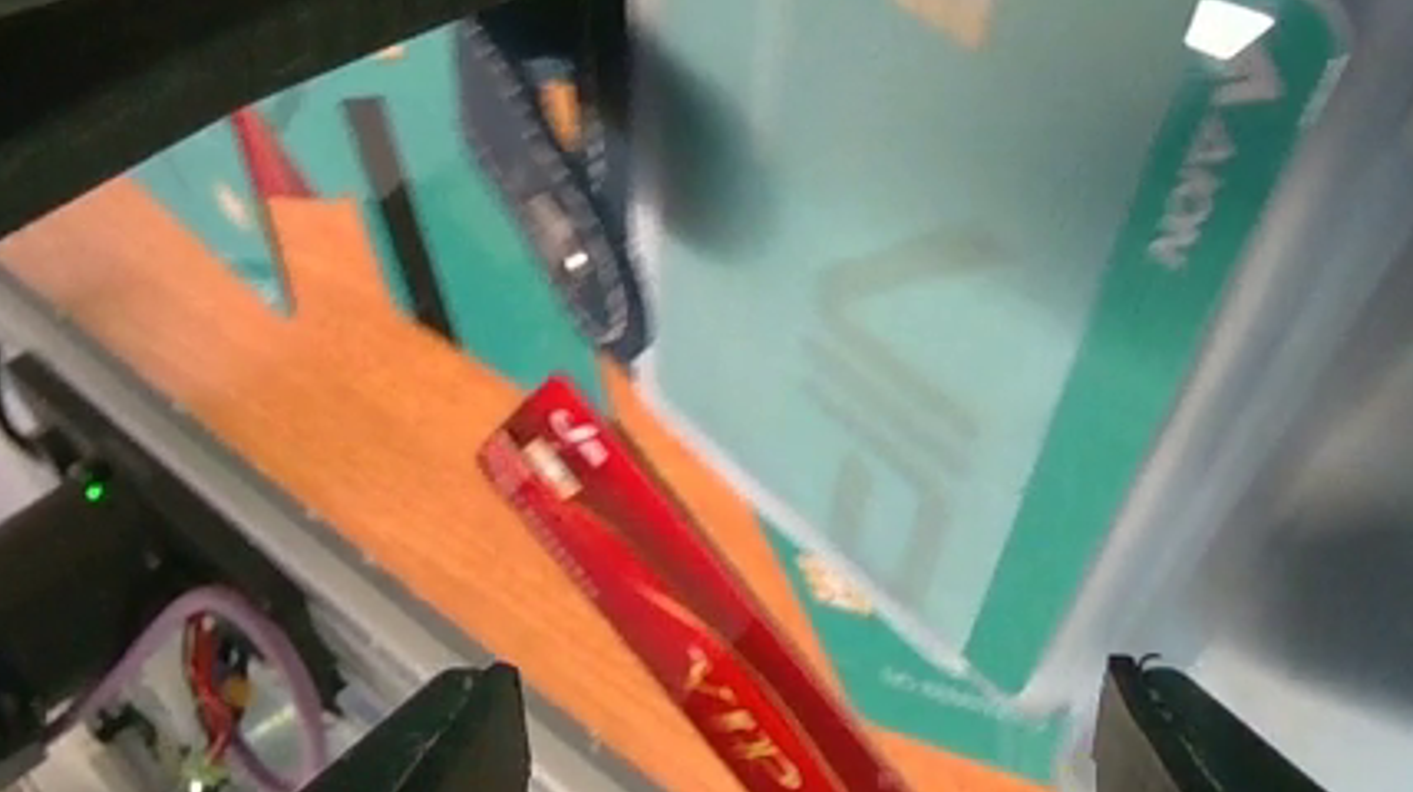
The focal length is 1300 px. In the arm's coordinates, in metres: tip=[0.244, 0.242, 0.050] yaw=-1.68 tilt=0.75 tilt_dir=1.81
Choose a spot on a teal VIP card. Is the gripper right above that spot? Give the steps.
Teal VIP card: at (968, 110)
Where the gripper would land: (1035, 506)
Offset right in the picture: about -0.009 m
Offset up in the picture: about 0.036 m
Picture right, in the arm's axes = (cos(yaw), sin(yaw)) = (cos(-1.68), sin(-1.68)) = (-0.109, -0.994)
Picture up, in the arm's axes = (-sin(yaw), cos(yaw)) = (0.994, -0.109)
Move = offset right * picture right + offset up * picture up = -0.009 * (-0.109, -0.994) + 0.036 * (0.994, -0.109) = (0.037, 0.005) m
Target = tip + move = (0.244, 0.242) + (0.037, 0.005) = (0.281, 0.247) m
Length of the move = sqrt(0.037^2 + 0.005^2) = 0.037 m
Lined up (within 0.02 m)? 0.037 >= 0.02, so no
